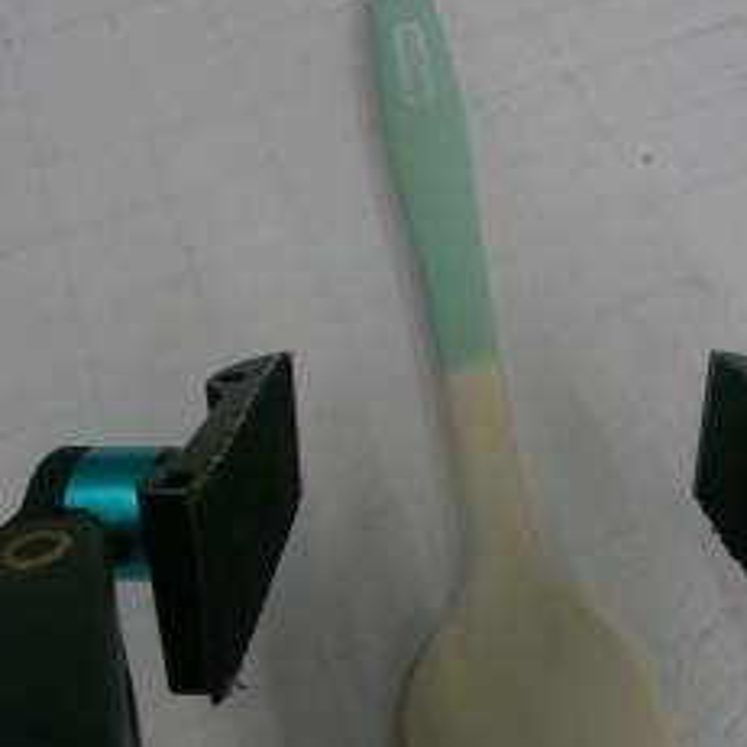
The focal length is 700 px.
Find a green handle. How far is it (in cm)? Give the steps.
Location: (415, 72)
Edges: (396, 182), (469, 168)
Apparent size = sqrt((469 - 396)**2 + (182 - 168)**2) = 74 px
True size ~ 1.6 cm
Distance from the camera = focal length * true size / apparent size = 700 * 1.6 / 74 = 15.1 cm
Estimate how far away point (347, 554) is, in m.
0.121
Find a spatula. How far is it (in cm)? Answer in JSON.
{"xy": [528, 690], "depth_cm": 11.2}
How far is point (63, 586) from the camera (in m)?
0.059
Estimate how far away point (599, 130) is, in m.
0.159
